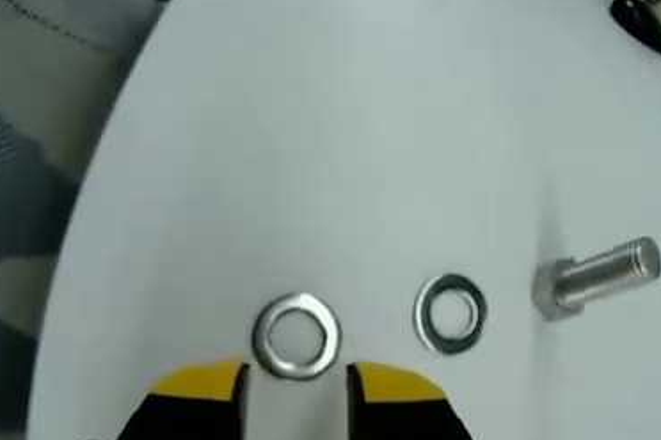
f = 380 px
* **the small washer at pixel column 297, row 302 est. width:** 35 mm
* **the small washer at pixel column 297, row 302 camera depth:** 147 mm
